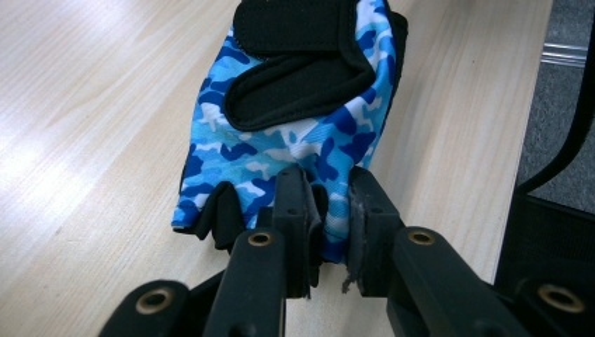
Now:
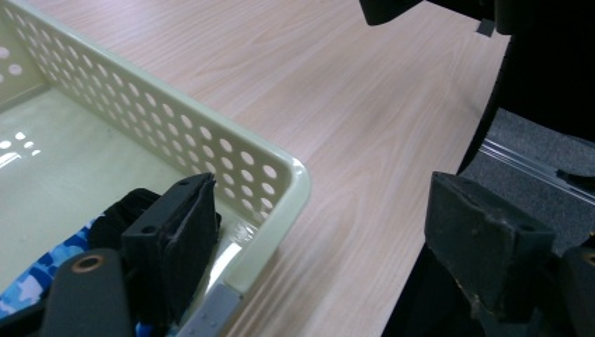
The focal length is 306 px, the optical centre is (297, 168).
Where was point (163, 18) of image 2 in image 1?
[17, 48]
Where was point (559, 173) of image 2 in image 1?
out of view
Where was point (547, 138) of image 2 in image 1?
out of view
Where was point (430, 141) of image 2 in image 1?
[439, 132]
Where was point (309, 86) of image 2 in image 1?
hidden
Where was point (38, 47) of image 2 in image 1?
out of view
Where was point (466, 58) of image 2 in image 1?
out of view
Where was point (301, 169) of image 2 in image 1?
out of view
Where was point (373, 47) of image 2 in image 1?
out of view
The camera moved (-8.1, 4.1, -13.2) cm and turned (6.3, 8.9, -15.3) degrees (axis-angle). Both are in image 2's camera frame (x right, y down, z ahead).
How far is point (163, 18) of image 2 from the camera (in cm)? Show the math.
In image 1: (17, 48)
Lens distortion: small
With the camera's turn undone = (17, 48) rotated by (-6.3, -8.9, 15.3) degrees = (-20, -13)
Parallax in x = -20 - 163 = -183 px
Pixels from centre = -20 - 297 = -317 px
Depth = (focal length * move right - pixels from centre * move ahead) / parallax = (306 * (-8.1) - (-317) * (-13.2)) / (-183) = (-2478.6 - 4184.4) / (-183) = -6663 / (-183) = 36.4 cm
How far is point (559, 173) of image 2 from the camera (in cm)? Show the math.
In image 1: out of view, so can't triangulate
Depth by eye ≈ 139.2 cm
